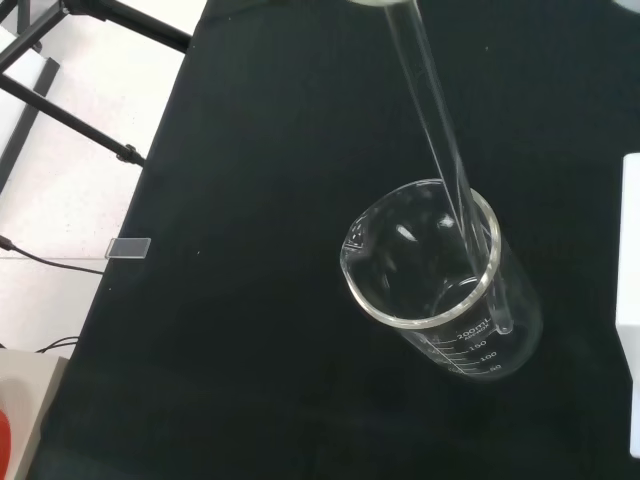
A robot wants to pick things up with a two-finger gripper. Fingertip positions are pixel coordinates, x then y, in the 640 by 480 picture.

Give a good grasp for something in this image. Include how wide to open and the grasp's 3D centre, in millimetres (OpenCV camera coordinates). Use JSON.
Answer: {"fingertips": [[365, 337], [519, 210]], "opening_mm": 90, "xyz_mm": [53, 16, 278]}

